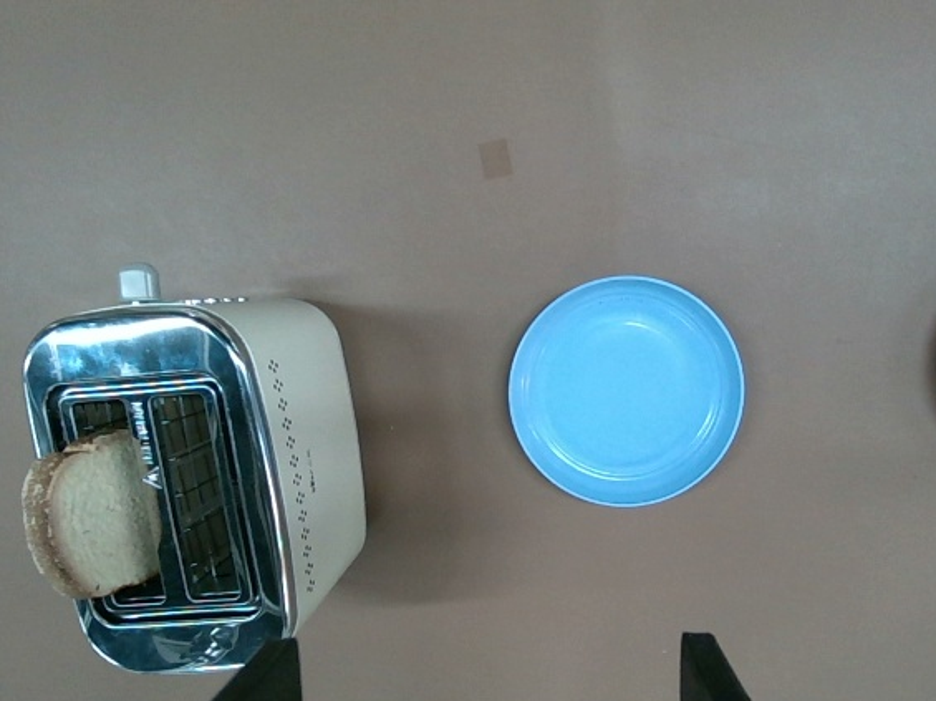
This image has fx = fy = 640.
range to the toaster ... 46.7 cm
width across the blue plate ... 20.0 cm
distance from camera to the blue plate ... 55.7 cm
